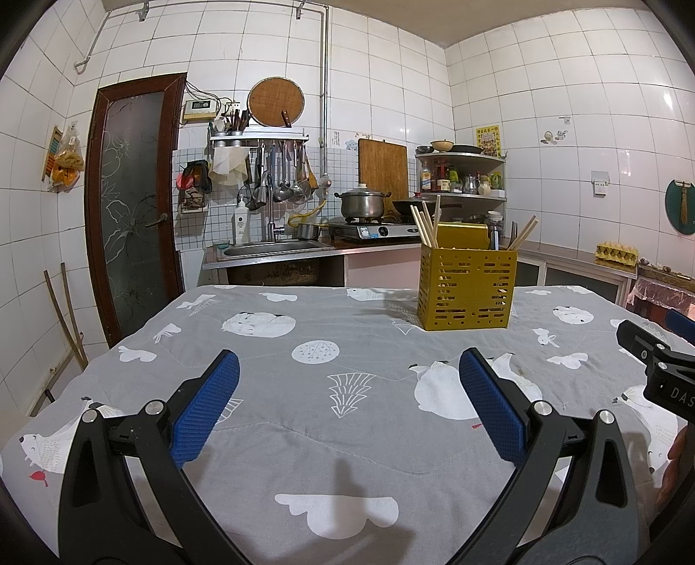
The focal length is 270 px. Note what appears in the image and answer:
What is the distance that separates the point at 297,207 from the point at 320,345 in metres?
1.373

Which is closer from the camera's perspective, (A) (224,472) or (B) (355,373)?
(A) (224,472)

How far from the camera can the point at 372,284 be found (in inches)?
53.86

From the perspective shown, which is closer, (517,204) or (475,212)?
(517,204)

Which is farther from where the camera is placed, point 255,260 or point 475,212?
point 475,212

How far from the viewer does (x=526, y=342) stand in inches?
13.07

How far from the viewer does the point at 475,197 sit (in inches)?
70.19

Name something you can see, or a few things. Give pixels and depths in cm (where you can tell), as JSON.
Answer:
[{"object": "steel sink", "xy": [274, 249]}, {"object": "gas stove", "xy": [374, 229], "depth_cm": 133.5}, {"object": "lidded pot", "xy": [363, 202], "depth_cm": 142.0}]

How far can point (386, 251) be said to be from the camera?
4.486 feet

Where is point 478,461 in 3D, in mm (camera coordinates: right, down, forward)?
(104, 146, 156)

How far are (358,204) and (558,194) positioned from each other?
1477 mm

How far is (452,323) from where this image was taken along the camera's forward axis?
1.312ft

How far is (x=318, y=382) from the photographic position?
27.6cm

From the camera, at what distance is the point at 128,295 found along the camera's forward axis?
4.134ft

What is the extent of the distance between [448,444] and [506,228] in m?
2.159

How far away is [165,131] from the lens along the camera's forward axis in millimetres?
1134

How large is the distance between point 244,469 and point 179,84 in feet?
6.101

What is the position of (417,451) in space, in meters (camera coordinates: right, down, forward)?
(0.056, 0.140, 0.178)
